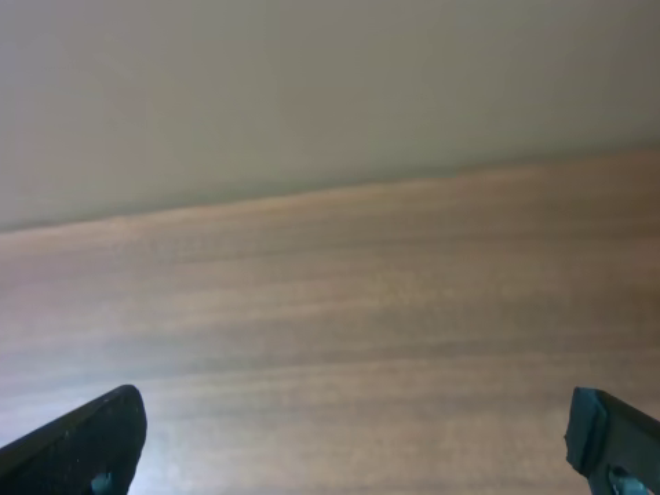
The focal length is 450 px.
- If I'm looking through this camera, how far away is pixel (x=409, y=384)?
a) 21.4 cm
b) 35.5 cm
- b)
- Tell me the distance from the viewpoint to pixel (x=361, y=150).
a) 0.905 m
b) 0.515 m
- b)
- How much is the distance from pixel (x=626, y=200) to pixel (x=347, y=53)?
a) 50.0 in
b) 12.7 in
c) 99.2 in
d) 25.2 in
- b)
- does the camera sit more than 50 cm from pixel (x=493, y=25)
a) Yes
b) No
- b)
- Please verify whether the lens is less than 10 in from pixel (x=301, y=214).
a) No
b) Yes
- a)
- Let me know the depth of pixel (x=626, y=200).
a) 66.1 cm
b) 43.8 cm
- b)
